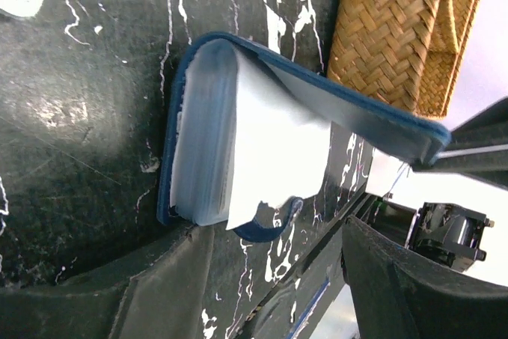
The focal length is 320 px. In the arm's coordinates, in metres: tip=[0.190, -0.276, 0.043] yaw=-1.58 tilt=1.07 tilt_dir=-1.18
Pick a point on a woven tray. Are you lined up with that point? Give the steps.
Woven tray: pixel (400, 37)
Going straight down, the gripper lands at: (220, 200)
Gap right in the picture ≈ 0.117 m
Gap up in the picture ≈ 0.068 m
Picture right, in the arm's axes = (cos(yaw), sin(yaw)) = (cos(-1.58), sin(-1.58)) = (-0.009, -1.000)
Picture up, in the arm's axes = (-sin(yaw), cos(yaw)) = (1.000, -0.009)
Move = gap right * picture right + gap up * picture up = 0.117 * (-0.009, -1.000) + 0.068 * (1.000, -0.009) = (0.067, -0.118) m
New position = tip + move = (0.190, -0.276) + (0.067, -0.118) = (0.257, -0.394) m
Length of the move = sqrt(0.067^2 + (-0.118)^2) = 0.136 m
Lined up (within 0.02 m)? 0.136 >= 0.02, so no
